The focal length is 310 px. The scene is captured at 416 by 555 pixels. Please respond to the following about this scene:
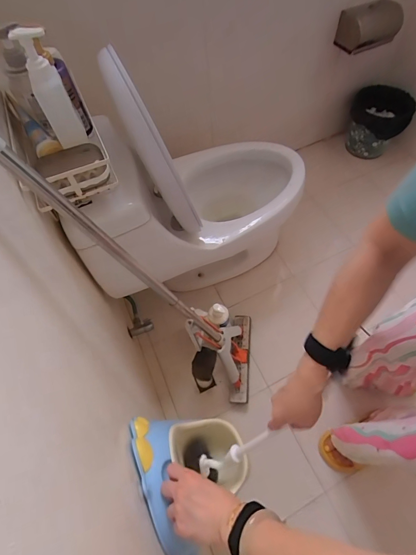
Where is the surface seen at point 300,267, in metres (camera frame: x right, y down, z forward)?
(0.360, -0.048, 1.189)

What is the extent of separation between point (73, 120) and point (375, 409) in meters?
1.09

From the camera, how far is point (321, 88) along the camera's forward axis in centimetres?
122.1

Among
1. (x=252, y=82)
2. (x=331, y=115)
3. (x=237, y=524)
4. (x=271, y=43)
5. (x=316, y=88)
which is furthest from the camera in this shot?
(x=331, y=115)

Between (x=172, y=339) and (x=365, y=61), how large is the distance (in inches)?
53.54

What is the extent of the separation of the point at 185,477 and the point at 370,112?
1530mm

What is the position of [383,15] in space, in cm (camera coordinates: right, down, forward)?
(61.3, -91.8, 95.2)

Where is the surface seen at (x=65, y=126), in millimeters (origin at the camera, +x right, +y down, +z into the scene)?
(-259, -279, 537)

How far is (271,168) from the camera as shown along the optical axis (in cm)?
100.7

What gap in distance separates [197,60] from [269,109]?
50.4 centimetres

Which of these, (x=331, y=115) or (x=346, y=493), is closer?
(x=346, y=493)

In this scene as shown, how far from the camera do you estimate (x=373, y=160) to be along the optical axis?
1.38 metres

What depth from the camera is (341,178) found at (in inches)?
53.86

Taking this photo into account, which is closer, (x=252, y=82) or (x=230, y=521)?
(x=230, y=521)

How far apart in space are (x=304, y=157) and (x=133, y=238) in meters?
1.09

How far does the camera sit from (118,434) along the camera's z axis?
554mm

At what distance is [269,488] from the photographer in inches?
36.09

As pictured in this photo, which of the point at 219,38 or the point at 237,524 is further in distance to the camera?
the point at 219,38

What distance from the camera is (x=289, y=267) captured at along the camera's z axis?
119.8 centimetres

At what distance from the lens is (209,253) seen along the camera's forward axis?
877 mm

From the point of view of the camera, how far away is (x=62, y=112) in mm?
512

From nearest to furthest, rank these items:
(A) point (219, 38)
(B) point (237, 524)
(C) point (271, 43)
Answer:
(B) point (237, 524), (A) point (219, 38), (C) point (271, 43)

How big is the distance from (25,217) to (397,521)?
1.11 meters
